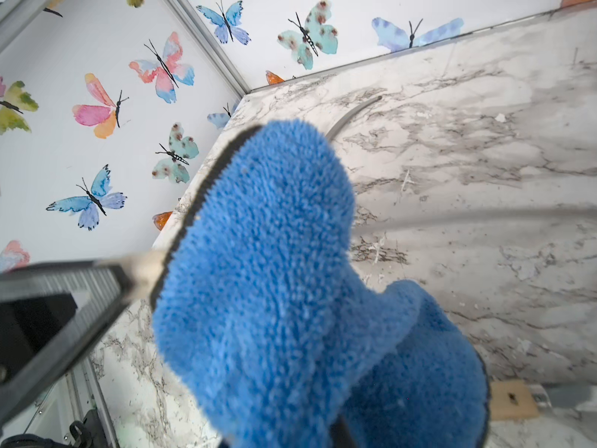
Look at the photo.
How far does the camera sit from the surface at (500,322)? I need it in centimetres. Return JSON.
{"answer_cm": 21.8}
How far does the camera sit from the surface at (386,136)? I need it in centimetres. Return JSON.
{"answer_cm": 36.8}
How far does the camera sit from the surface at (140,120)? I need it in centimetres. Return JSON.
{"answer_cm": 56.6}
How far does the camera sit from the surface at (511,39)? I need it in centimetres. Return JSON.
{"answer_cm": 34.1}
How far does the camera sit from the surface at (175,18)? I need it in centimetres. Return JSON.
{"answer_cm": 57.7}
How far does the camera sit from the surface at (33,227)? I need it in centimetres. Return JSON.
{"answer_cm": 45.7}
